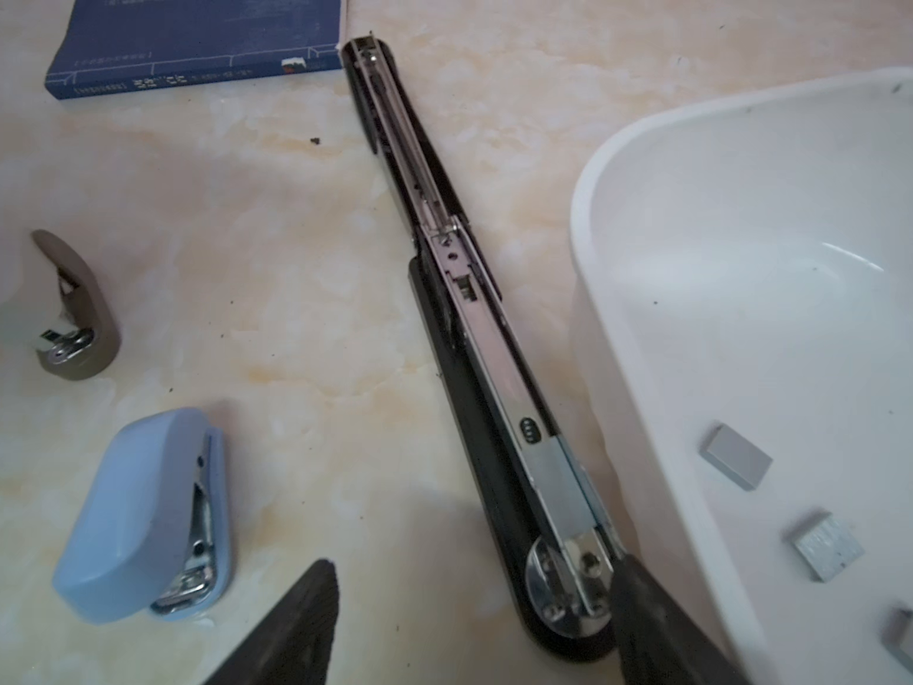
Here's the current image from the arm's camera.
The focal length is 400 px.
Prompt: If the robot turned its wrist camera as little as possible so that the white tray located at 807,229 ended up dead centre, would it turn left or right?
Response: right

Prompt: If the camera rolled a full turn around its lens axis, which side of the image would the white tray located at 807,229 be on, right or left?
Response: right

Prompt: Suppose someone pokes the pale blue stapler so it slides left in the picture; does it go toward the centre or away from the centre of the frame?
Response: away from the centre

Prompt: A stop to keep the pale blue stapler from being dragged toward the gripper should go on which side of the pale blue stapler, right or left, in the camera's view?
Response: right

